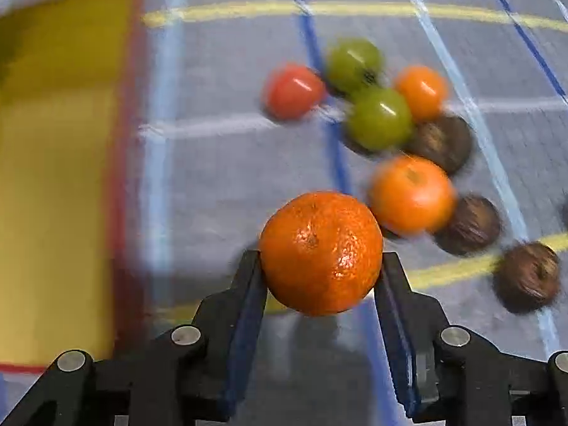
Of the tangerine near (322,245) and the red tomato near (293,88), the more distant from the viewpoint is the red tomato.
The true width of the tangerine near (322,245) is 3.6 centimetres.
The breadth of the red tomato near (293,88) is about 3.5 centimetres.
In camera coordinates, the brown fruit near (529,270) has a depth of 17.4 centimetres.
